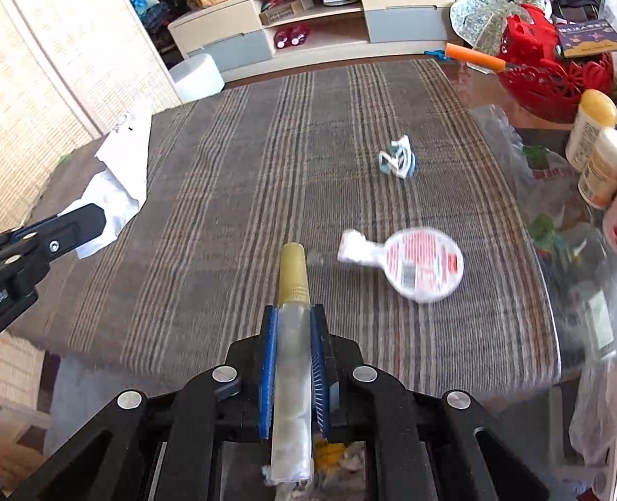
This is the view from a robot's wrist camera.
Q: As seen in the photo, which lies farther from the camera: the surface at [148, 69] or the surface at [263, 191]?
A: The surface at [148, 69]
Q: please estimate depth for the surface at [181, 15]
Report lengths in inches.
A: ~51.7 inches
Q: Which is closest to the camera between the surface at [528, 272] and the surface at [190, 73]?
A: The surface at [528, 272]
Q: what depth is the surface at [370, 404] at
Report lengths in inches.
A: ~2.7 inches
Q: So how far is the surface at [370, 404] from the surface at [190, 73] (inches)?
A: ~58.6 inches
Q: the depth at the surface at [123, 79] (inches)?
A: ~33.0 inches
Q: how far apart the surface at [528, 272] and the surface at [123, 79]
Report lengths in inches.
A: ~48.6 inches
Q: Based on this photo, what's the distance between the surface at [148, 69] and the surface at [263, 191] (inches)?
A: ~41.5 inches
